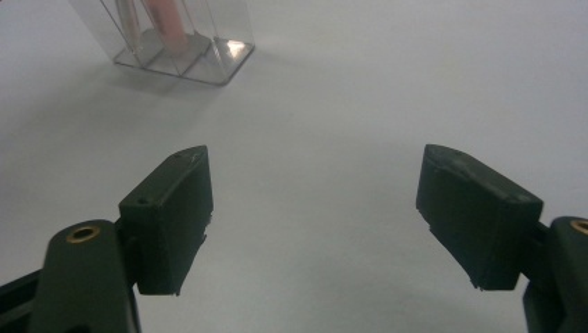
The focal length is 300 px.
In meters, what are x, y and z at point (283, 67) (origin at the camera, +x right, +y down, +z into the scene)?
(-0.008, -0.081, 0.247)

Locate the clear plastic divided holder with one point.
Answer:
(180,42)

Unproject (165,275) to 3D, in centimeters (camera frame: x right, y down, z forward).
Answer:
(-3.1, 2.6, 7.2)

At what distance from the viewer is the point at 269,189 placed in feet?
0.599

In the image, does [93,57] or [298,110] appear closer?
[298,110]

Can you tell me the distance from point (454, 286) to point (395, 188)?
57 millimetres

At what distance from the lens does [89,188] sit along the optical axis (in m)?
0.197

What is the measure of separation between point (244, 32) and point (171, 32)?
2.37 inches

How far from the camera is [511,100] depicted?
200 mm

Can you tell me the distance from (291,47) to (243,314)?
0.211 metres

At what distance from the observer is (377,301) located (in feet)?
0.464

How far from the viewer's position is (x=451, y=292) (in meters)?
0.140

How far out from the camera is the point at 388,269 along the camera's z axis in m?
0.149

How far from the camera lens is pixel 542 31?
23.6 cm

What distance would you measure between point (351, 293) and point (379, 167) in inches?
2.98

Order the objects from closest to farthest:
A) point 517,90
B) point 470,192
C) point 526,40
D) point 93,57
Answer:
point 470,192
point 517,90
point 526,40
point 93,57

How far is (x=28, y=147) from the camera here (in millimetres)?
226

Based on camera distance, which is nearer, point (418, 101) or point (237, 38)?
point (418, 101)
